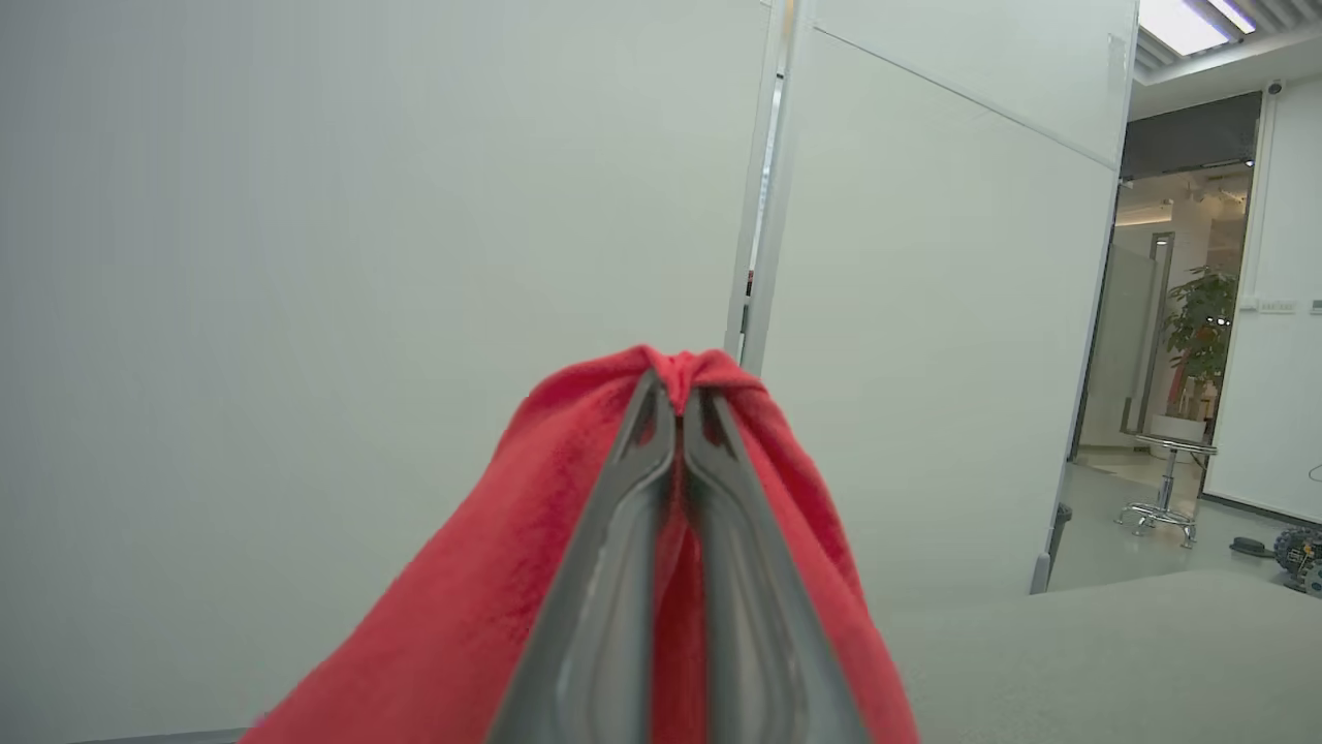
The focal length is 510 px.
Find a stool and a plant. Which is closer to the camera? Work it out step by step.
Stool: at (1159, 513), depth ≈ 248.1 cm
Plant: at (1200, 316), depth ≈ 316.8 cm
Comparison: 248.1 < 316.8
Closer: stool
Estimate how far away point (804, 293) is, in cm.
90.9
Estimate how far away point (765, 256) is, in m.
0.871
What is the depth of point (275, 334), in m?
0.609
